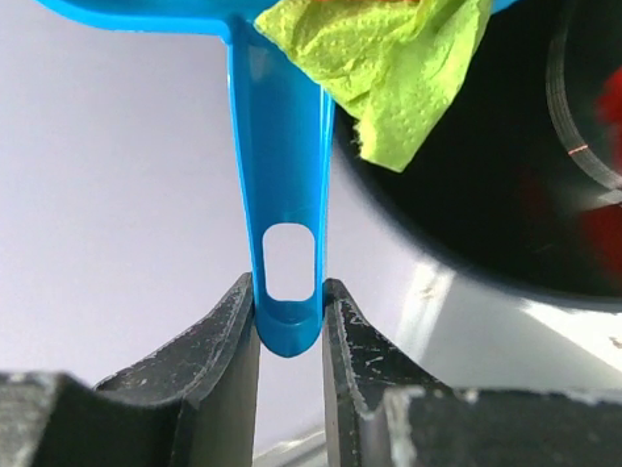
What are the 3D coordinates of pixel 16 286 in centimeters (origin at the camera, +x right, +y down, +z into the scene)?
(-14.7, 2.6, 25.7)

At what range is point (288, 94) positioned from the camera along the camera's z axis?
105 mm

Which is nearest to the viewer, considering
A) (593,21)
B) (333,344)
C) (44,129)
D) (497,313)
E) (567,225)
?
(333,344)

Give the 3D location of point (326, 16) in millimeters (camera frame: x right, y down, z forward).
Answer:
(3, -38, 90)

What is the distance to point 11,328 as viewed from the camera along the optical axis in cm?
26.7

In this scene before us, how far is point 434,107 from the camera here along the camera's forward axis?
0.322ft

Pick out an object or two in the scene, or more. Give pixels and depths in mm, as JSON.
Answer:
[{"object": "dustpan", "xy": [280, 167], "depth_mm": 113}, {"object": "bin", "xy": [476, 220], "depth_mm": 224}, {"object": "scraps", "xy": [413, 48], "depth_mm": 92}]

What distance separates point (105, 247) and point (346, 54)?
8.70 inches

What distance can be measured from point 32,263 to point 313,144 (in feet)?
0.67

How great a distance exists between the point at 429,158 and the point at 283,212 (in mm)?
142

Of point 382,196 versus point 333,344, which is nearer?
point 333,344

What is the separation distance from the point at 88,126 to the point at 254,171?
161 mm

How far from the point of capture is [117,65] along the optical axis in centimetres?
23.3

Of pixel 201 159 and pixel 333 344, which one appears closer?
pixel 333 344

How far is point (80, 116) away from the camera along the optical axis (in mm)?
235

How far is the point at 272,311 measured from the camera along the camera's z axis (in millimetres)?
110

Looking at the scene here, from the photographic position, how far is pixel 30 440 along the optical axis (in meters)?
0.03

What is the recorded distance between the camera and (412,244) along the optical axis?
18.6cm
